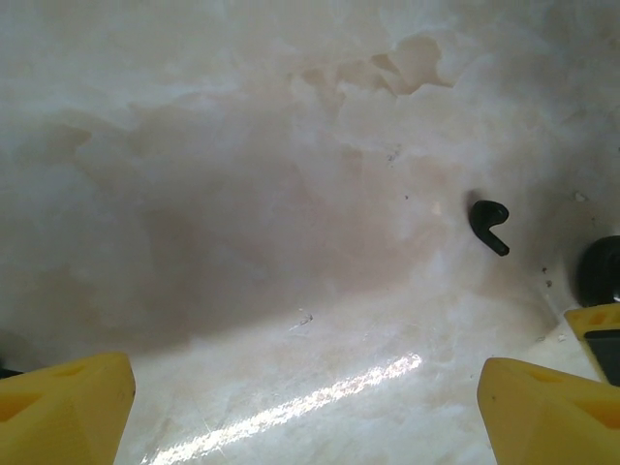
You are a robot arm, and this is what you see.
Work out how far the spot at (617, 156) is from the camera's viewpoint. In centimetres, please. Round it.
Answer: 23 centimetres
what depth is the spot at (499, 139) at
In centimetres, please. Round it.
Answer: 20 centimetres
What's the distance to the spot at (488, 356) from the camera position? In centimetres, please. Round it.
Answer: 19 centimetres
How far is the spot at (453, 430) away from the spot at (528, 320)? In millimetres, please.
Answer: 71 millimetres
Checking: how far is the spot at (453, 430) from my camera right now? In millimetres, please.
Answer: 182 millimetres
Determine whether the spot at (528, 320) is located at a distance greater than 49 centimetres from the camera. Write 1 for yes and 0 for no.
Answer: 0
